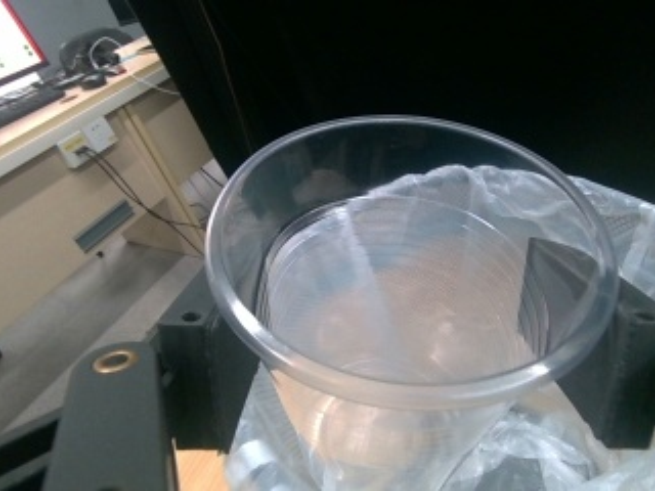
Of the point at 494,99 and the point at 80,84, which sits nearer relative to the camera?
the point at 494,99

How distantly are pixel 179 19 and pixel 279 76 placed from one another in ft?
1.116

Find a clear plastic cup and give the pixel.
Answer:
[408,277]

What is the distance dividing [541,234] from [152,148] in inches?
64.84

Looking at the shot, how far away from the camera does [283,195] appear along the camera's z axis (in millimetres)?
119

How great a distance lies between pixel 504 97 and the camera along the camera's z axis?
105.2cm

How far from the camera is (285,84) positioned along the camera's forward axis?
1.504 m

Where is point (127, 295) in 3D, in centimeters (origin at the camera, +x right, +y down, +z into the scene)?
(-80.2, 20.2, 182.8)

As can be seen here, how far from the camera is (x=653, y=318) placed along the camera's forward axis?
69mm

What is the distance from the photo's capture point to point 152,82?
1.524m

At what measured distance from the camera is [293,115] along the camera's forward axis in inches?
62.50

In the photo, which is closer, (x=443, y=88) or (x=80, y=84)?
(x=443, y=88)

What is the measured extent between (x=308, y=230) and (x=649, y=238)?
189 millimetres

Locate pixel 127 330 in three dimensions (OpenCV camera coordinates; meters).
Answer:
(-0.730, 0.312, 1.664)

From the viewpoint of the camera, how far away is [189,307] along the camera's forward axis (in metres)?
0.078

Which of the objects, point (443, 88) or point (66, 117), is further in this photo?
point (66, 117)

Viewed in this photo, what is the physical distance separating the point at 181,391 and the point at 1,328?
1.559 m

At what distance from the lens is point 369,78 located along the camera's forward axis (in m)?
1.259
